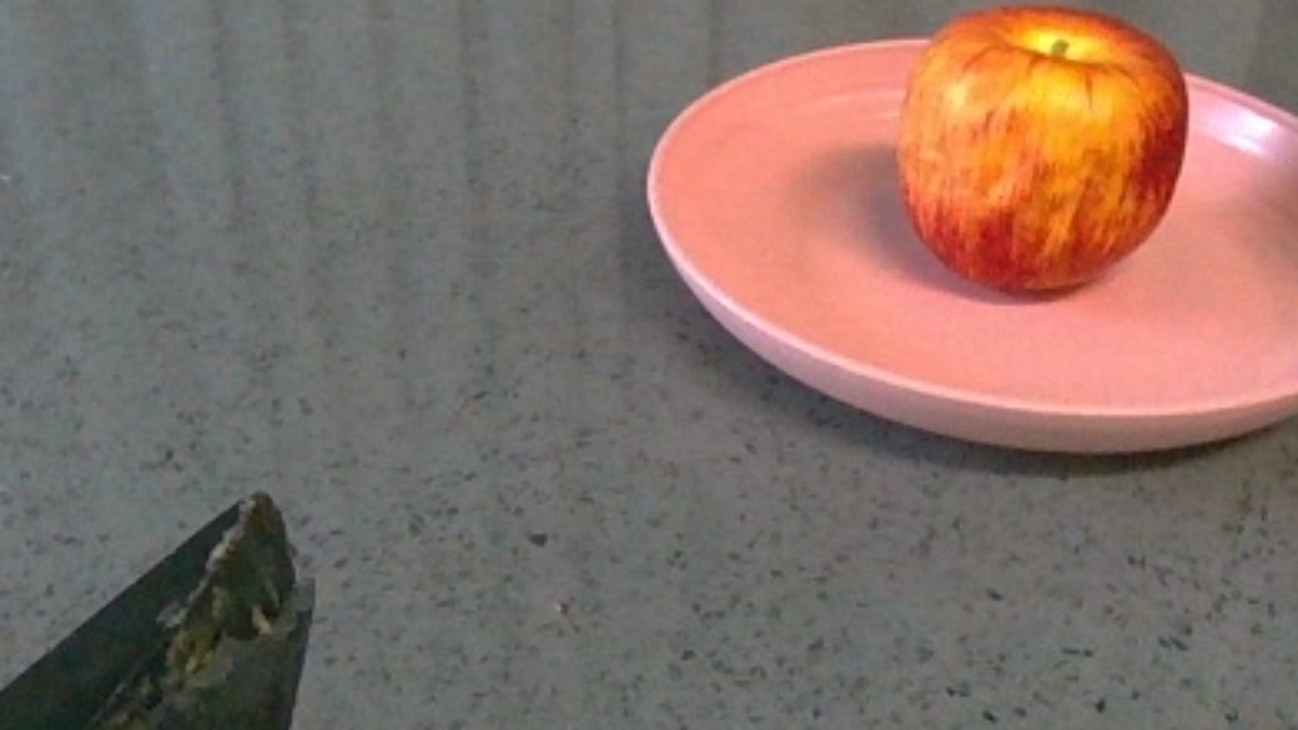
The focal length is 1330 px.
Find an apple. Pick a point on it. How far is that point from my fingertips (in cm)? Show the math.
Where the fingertips would meet: at (822, 513), depth ~ 10.2 cm
Apple: at (1044, 117), depth ~ 30.0 cm
Ahead = object depth - fingertip depth = 30.0 - 10.2 = 19.8 cm
Right of the fingertips ~ 6.8 cm
Down from the fingertips ~ -4.8 cm
Straight-line distance = sqrt(ahead**2 + right**2 + down**2) = sqrt(19.8**2 + 6.8**2 + (-4.8)**2) = 21.5 cm
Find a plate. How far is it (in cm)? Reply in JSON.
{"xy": [1279, 280], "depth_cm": 33.8}
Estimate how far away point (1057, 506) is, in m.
0.275
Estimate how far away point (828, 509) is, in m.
0.274
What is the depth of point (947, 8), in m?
0.550
